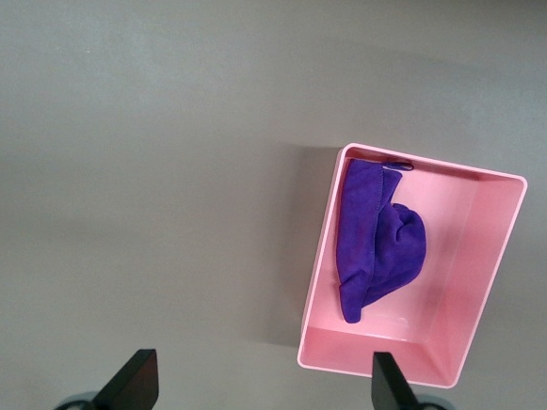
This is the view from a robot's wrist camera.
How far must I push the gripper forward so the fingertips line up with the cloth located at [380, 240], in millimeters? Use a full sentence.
In the gripper's forward direction, the gap from the tips to the cloth located at [380, 240] measures 374 millimeters.
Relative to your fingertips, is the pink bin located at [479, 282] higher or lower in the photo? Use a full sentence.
In the photo, the pink bin located at [479, 282] appears higher than the fingertips.
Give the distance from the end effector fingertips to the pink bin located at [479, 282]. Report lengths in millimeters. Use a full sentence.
The gap from the gripper tips to the pink bin located at [479, 282] is around 443 millimeters.
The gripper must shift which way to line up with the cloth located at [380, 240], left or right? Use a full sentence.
To bring the tool in line with the cloth located at [380, 240], nudge it right.
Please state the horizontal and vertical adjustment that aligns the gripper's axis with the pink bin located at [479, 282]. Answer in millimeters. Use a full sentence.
The sideways and vertical offset from the gripper's axis to the pink bin located at [479, 282] is 277 millimeters to the right and 59 millimeters down.
